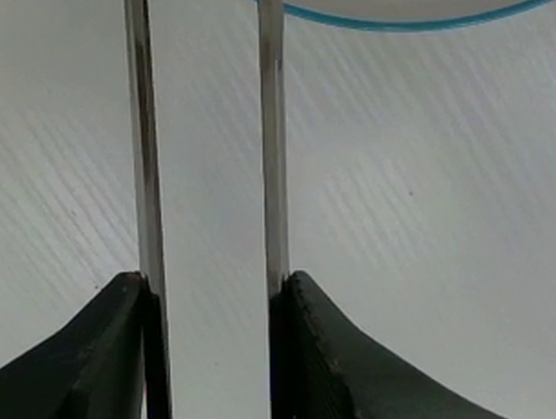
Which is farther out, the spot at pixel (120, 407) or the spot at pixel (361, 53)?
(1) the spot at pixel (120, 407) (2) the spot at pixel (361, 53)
(2) the spot at pixel (361, 53)
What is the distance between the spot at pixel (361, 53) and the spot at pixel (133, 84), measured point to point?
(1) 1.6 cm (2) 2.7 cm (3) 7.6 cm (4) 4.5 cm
(3) 7.6 cm
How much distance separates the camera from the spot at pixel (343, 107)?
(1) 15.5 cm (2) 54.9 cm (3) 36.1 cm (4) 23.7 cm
(4) 23.7 cm
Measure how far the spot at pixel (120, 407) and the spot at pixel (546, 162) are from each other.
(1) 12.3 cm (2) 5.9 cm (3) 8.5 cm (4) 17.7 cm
(4) 17.7 cm
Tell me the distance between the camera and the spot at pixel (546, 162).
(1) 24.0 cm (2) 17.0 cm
(1) 24.0 cm
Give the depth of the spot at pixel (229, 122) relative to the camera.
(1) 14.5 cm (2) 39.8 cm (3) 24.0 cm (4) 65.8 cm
(3) 24.0 cm
